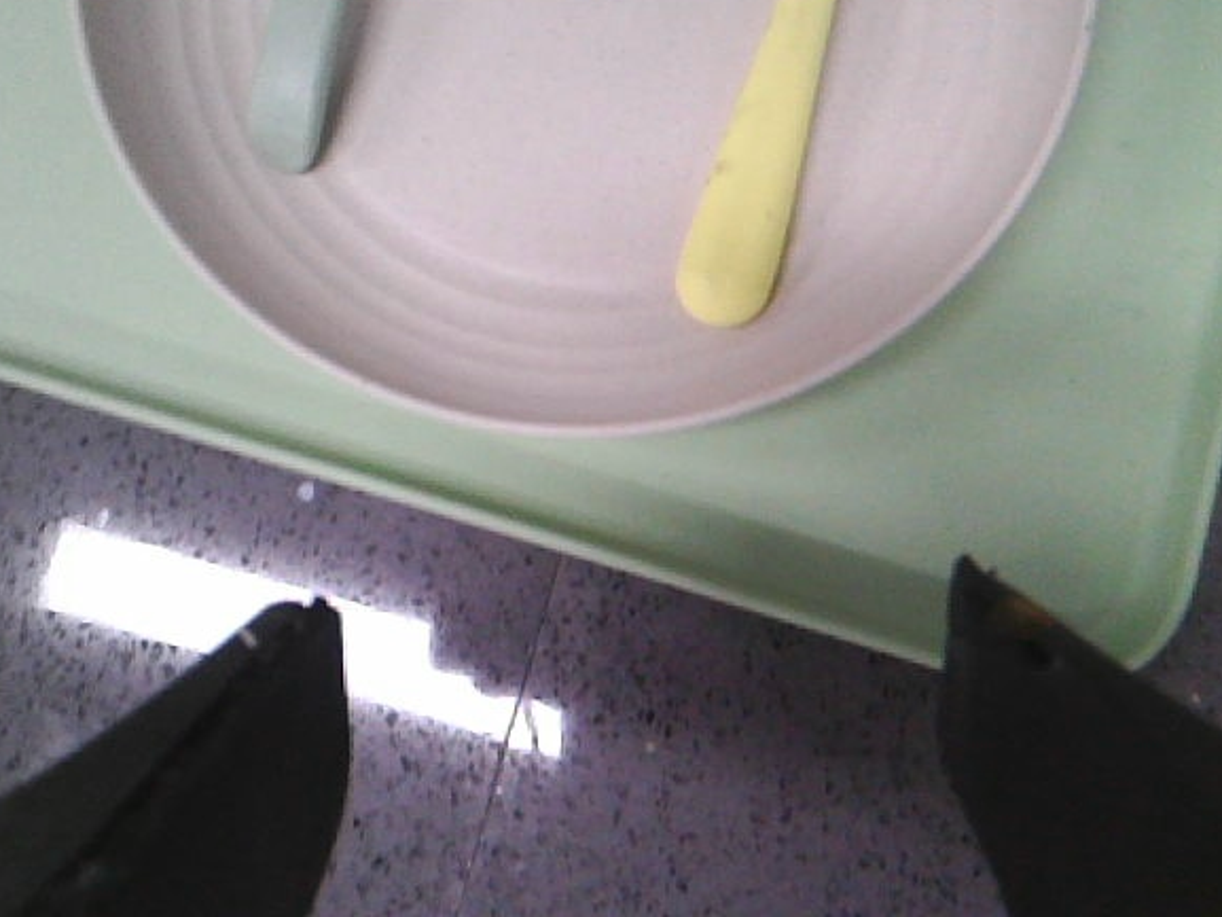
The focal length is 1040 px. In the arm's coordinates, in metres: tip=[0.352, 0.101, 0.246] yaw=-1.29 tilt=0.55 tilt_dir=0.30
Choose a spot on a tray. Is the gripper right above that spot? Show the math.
Tray: at (1040, 430)
Where the gripper would land: (649, 625)
Offset right in the picture ≈ 0.092 m
Offset up in the picture ≈ 0.042 m
Picture right, in the arm's axes = (cos(yaw), sin(yaw)) = (cos(-1.29), sin(-1.29)) = (0.277, -0.961)
Picture up, in the arm's axes = (-sin(yaw), cos(yaw)) = (0.961, 0.277)
Move = offset right × picture right + offset up × picture up = 0.092 × (0.277, -0.961) + 0.042 × (0.961, 0.277) = (0.066, -0.077) m
Target = tip + move = (0.352, 0.101) + (0.066, -0.077) = (0.418, 0.024) m
Length of the move = √(0.066² + (-0.077)²) = 0.101 m
Lined up (within 0.02 m)? 0.101 ≥ 0.02, so no
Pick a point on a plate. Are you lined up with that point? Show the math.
Plate: at (471, 259)
Where the gripper would land: (649, 625)
Offset right in the picture ≈ -0.040 m
Offset up in the picture ≈ 0.085 m
Picture right, in the arm's axes = (cos(yaw), sin(yaw)) = (cos(-1.29), sin(-1.29)) = (0.277, -0.961)
Picture up, in the arm's axes = (-sin(yaw), cos(yaw)) = (0.961, 0.277)
Move = offset right × picture right + offset up × picture up = -0.040 × (0.277, -0.961) + 0.085 × (0.961, 0.277) = (0.071, 0.062) m
Target = tip + move = (0.352, 0.101) + (0.071, 0.062) = (0.423, 0.163) m
Length of the move = √(0.071² + 0.062²) = 0.094 m
Lined up (within 0.02 m)? 0.094 ≥ 0.02, so no
